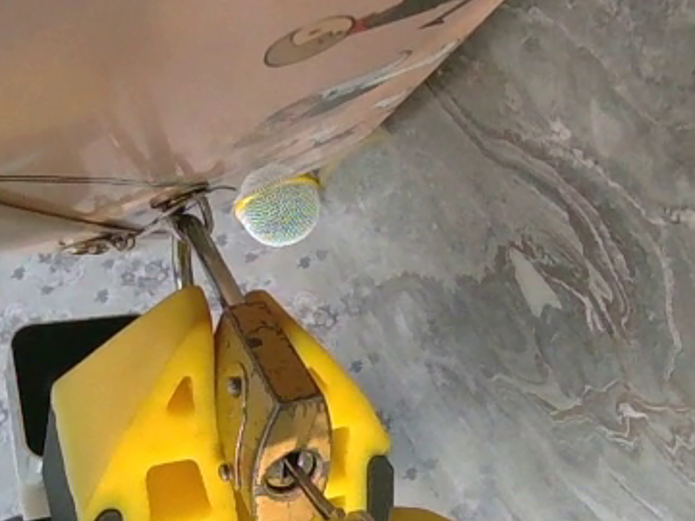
the tiny brass-gold padlock at 275,404 → the slim yellowish-metal key at 317,489 length: 0.019 m.
closest between the slim yellowish-metal key at 317,489 and pixel 375,276: The slim yellowish-metal key at 317,489.
depth to the tiny brass-gold padlock at 275,404: 0.106 m.
depth of pixel 389,311: 0.433 m.
3D distance between pixel 694,429 and pixel 375,276: 0.289 m.
pixel 572,54 z distance from camera: 0.113 m.
depth at pixel 694,429: 0.131 m.
